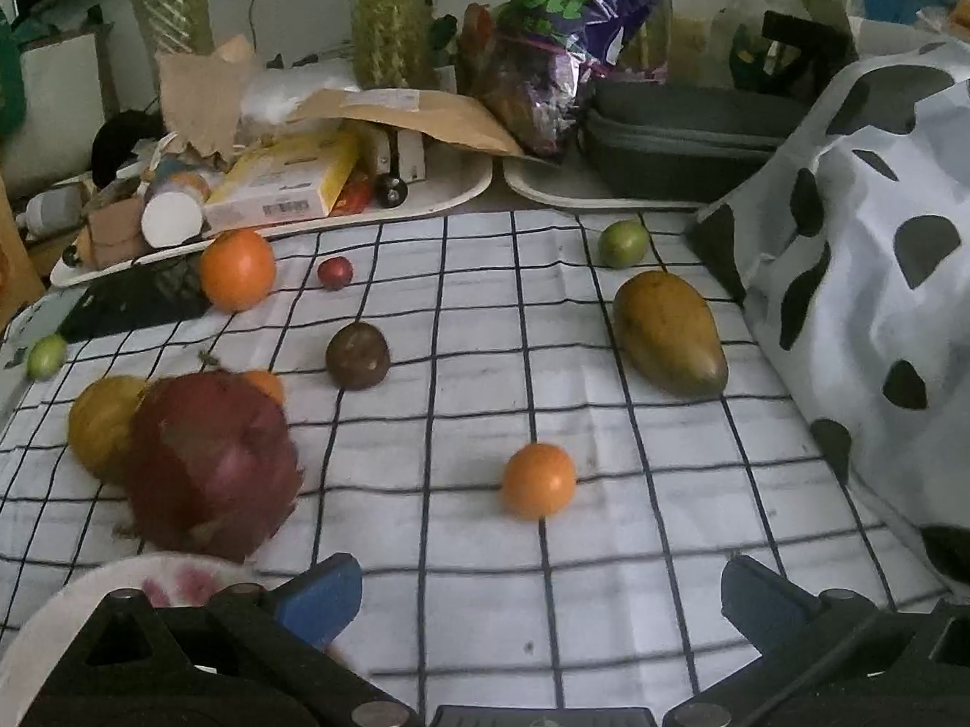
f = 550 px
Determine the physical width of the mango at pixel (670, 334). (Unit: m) approximately 0.048 m
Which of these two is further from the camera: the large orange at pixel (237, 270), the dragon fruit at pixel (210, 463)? the large orange
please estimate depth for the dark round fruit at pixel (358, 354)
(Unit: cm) approximately 25.3 cm
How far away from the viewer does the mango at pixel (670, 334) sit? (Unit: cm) approximately 24.6 cm
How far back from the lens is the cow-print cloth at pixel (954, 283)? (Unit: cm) approximately 22.2 cm
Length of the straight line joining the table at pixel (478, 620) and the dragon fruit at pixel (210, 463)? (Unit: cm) approximately 10.8 cm
